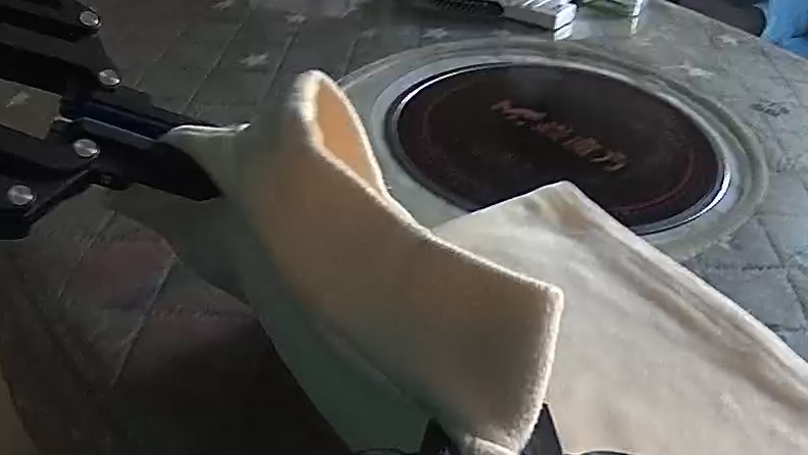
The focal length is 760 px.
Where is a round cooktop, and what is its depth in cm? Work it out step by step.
Location: (485, 134)
Opposite edges: (386, 119), (726, 165)
Size in pixels = √((726 − 386)² + (165 − 119)²) = 343 px
Actual size ≈ 24.7 cm
Distance from the camera = focal length × actual size ÷ size in pixels = 760 × 24.7 ÷ 343 = 54.7 cm
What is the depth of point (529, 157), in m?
0.51
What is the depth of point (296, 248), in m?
0.17
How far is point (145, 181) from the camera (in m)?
0.23
